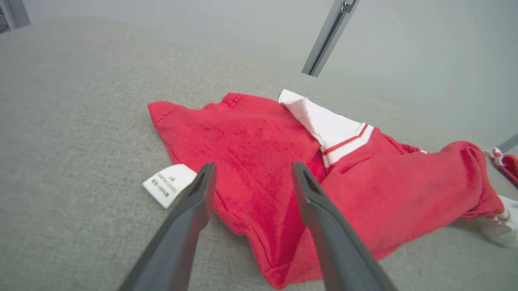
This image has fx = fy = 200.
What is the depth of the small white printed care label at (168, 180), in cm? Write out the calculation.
Actual size ≈ 2.9 cm
Opposite edges: (154, 197), (184, 164)
Size in pixels = √((184 − 154)² + (197 − 164)²) = 45 px
Depth = focal length × actual size / size in pixels = 200 × 2.9 / 45 = 12.9 cm
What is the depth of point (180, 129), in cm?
16.0
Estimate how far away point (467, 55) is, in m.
0.627
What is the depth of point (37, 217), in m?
0.109
